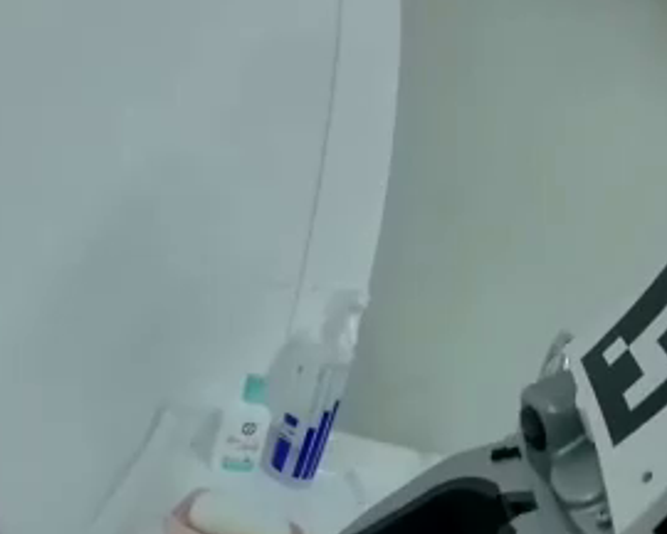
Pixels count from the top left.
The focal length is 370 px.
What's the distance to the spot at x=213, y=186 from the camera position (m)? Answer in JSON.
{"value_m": 0.53}
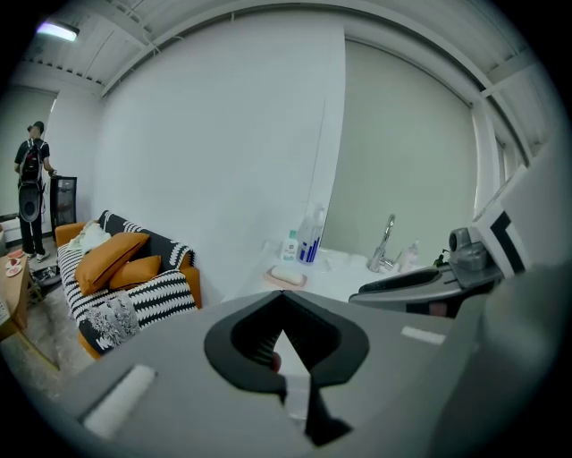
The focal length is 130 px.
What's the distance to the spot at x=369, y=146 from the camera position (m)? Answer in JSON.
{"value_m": 0.66}
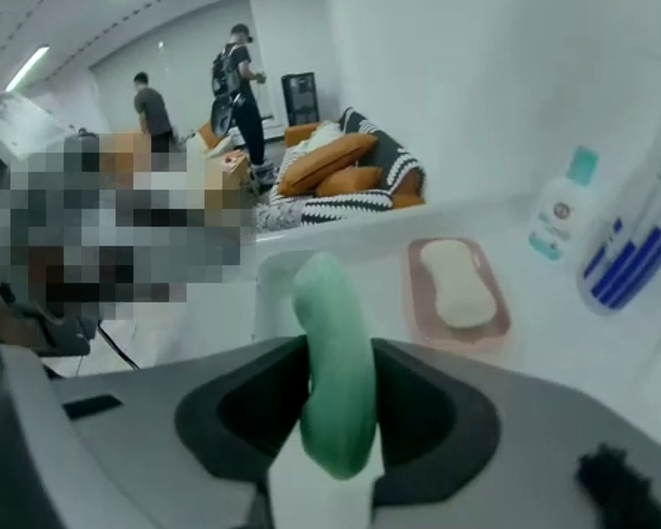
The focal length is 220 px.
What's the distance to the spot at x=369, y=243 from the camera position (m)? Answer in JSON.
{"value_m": 0.25}
